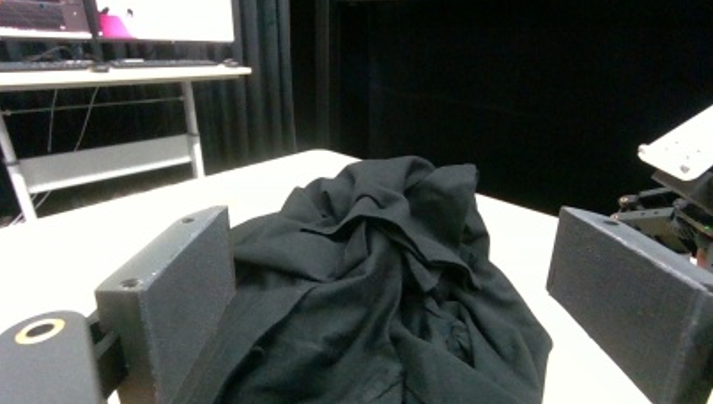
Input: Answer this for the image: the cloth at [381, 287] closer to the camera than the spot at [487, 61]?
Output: yes
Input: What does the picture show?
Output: A crumpled dark cloth lies on a white table between two gripper jaws, with a desk holding monitors in the background.
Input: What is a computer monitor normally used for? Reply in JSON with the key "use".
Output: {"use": "displaying images and text from a computer"}
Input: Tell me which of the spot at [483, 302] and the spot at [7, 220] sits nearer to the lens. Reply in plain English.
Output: Looking at the spot at [483, 302] and the spot at [7, 220], what sits nearer the lens is the spot at [483, 302].
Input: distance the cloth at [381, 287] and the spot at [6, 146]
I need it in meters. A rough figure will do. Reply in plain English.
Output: Measured in 3D, the distance from the cloth at [381, 287] to the spot at [6, 146] is 1.90 m.
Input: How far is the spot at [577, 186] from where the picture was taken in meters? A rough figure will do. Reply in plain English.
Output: The distance from the camera to the spot at [577, 186] is 1.16 m.
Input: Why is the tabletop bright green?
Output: It isn't; the tabletop is white.
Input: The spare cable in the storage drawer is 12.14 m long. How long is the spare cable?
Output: 12.14 m
